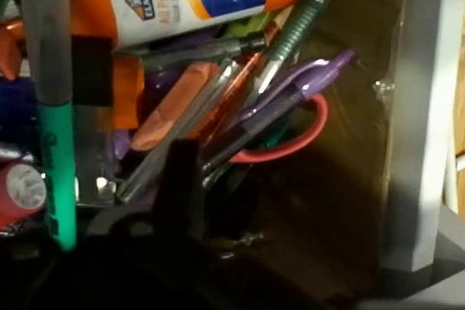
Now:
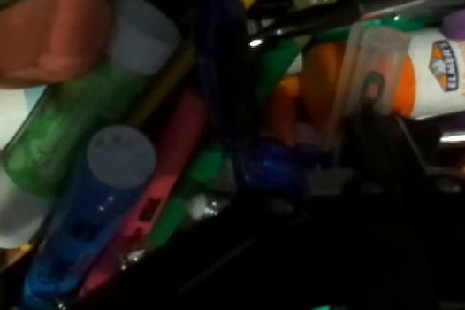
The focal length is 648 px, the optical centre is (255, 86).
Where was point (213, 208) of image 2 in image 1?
out of view
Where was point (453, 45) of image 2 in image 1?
out of view
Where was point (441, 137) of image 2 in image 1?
[152, 59]
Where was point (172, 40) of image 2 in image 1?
out of view
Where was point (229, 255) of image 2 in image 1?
on the gripper
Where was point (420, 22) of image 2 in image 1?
out of view
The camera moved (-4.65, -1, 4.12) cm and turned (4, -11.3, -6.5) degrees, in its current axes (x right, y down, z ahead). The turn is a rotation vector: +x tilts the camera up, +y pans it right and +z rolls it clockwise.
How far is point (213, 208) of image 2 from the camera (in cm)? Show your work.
Match in image 1: out of view, so can't triangulate
Estimated depth ~ 17.5 cm
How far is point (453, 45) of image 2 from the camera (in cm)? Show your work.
Match in image 1: out of view, so can't triangulate
Estimated depth ~ 18.8 cm
